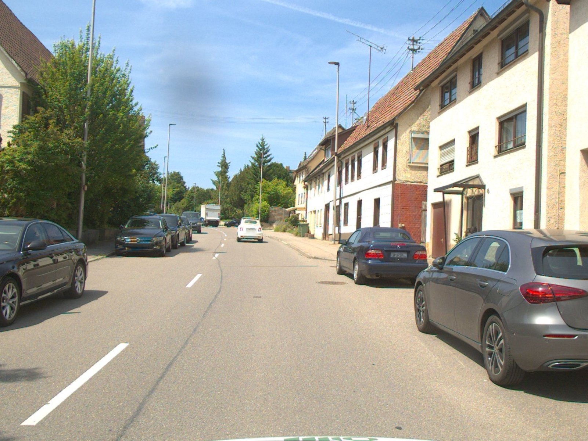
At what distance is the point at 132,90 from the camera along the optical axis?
24.4 meters

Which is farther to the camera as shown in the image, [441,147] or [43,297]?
[441,147]

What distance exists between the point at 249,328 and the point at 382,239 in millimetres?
6803

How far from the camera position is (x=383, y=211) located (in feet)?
84.6

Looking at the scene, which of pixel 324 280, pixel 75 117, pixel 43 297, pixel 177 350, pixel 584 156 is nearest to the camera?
pixel 177 350

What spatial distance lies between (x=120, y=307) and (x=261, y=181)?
66.9 metres

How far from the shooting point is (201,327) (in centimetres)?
836

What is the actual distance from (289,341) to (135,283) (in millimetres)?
7166

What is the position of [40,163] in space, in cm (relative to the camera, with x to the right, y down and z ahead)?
(-853, -183, 2003)

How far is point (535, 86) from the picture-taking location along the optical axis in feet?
49.1

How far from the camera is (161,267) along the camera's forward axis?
17.8 m

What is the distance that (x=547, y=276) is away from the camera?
5268 millimetres

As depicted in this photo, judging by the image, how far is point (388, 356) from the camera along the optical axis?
6660mm

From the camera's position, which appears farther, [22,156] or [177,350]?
[22,156]

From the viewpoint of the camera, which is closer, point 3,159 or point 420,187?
point 3,159

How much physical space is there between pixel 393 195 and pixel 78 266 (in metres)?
15.7

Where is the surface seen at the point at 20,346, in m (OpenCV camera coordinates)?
(-3.24, 1.42, 7.05)

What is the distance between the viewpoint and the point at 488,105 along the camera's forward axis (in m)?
17.9

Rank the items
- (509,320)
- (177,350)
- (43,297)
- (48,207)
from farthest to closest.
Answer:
(48,207) > (43,297) > (177,350) > (509,320)

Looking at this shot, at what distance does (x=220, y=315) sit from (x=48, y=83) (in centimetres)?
1768

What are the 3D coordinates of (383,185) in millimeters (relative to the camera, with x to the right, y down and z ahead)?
(3923, -1453, 25993)

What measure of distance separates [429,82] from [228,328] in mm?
17181

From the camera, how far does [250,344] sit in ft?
23.7
